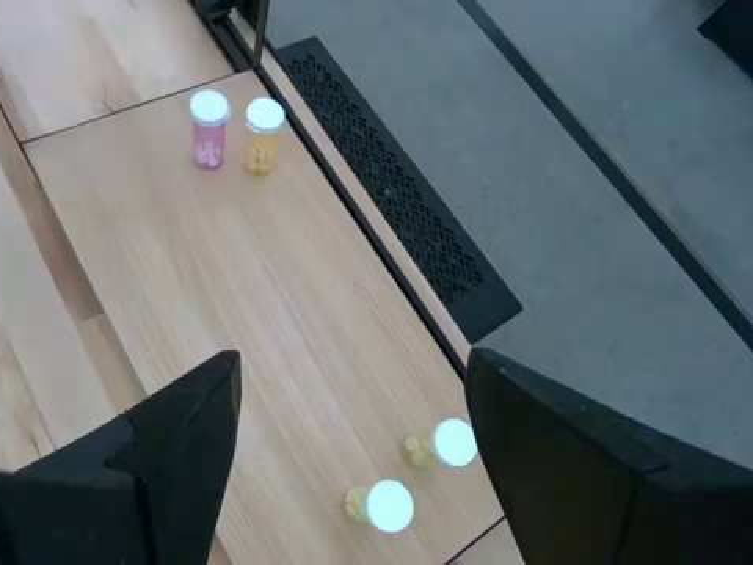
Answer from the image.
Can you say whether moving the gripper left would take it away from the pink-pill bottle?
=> No.
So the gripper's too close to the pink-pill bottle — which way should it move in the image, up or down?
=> Down.
